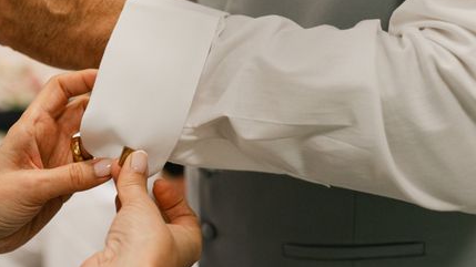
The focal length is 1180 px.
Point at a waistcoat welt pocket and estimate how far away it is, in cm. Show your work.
Pixel: (354, 250)
Edges: (283, 252), (425, 249)
Size in pixels = sqrt((425 - 283)**2 + (252 - 249)**2) = 142 px
Actual size ~ 10.4 cm
Depth = focal length * actual size / size in pixels = 1180 * 10.4 / 142 = 86.4 cm
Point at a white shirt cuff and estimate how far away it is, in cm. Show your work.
Pixel: (150, 75)
Edges: (114, 157), (181, 0)
Size in pixels = sqrt((181 - 114)**2 + (157 - 0)**2) = 171 px
Actual size ~ 11.1 cm
Depth = focal length * actual size / size in pixels = 1180 * 11.1 / 171 = 76.6 cm
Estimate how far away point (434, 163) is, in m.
0.71
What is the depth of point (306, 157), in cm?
74.0
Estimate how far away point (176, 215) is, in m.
0.79
